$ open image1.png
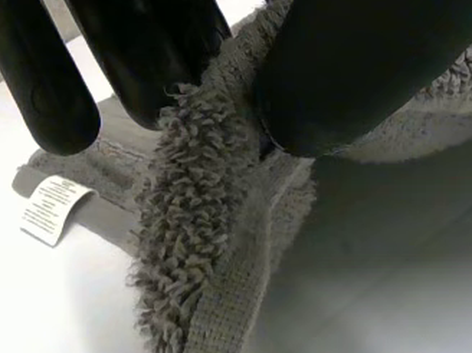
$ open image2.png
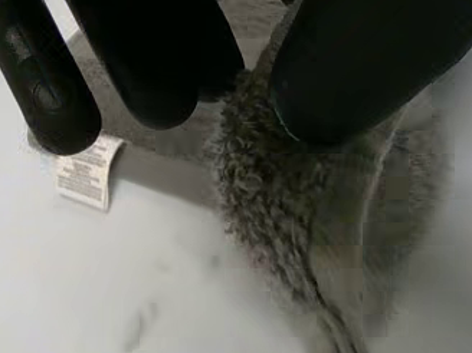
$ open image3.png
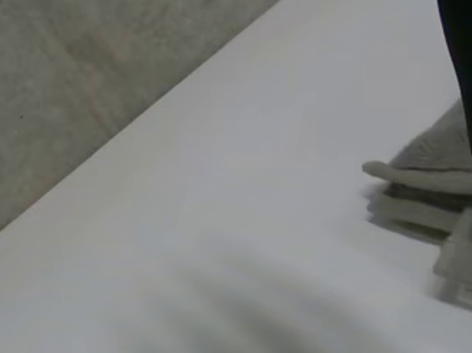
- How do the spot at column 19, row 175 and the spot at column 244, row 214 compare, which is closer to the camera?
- The spot at column 244, row 214, I think.
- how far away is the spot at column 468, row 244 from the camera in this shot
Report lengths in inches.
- I'd estimate 9.9 inches.
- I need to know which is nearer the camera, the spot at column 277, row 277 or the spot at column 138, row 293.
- Should be the spot at column 277, row 277.
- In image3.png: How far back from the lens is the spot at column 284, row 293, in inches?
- The spot at column 284, row 293 sits about 12.3 inches away.
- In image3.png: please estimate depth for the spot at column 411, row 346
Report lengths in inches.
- Roughly 9.7 inches from the viewpoint.
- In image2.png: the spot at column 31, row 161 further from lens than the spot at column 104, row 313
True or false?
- True.
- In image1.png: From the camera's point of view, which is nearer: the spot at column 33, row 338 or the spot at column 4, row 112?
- Should be the spot at column 33, row 338.
